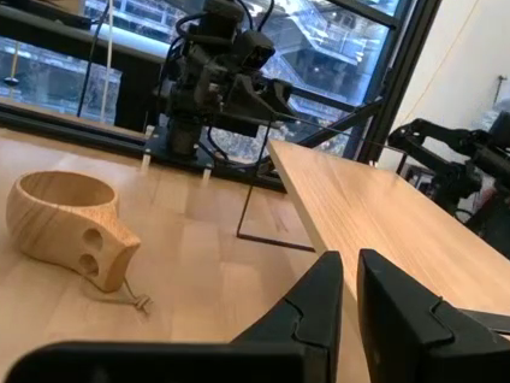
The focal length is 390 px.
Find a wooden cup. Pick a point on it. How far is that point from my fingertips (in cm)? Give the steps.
Where the fingertips would meet: at (348, 265), depth ≈ 11.0 cm
Wooden cup: at (70, 231), depth ≈ 35.0 cm
Forward = object depth − fingertip depth = 35.0 − 11.0 = 24.0 cm
Right of the fingertips ≈ -23.0 cm
Down from the fingertips ≈ 1.2 cm
Total distance = √(forward² + right² + down²) = √(24.0² + (-23.0)² + 1.2²) = 33.3 cm
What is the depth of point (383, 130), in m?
0.841
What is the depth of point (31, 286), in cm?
32.8
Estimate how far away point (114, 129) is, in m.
0.777
